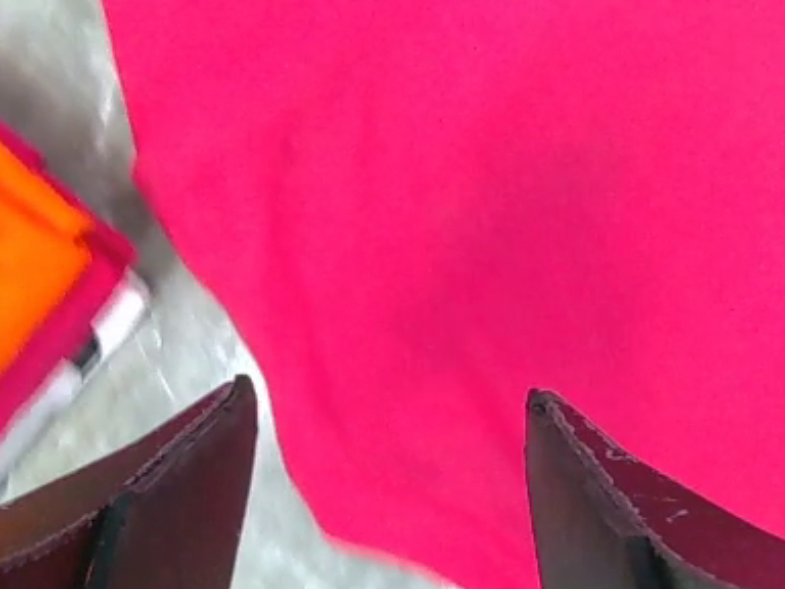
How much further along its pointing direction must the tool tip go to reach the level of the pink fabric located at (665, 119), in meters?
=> 0.153 m
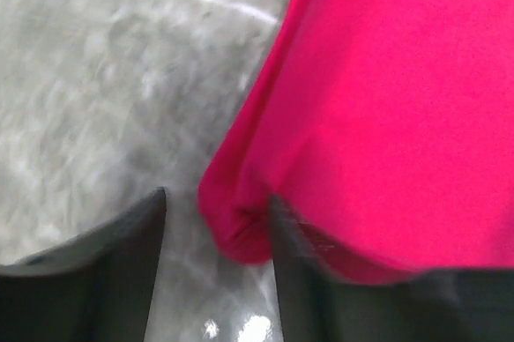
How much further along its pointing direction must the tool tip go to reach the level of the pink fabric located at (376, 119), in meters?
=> 0.038 m
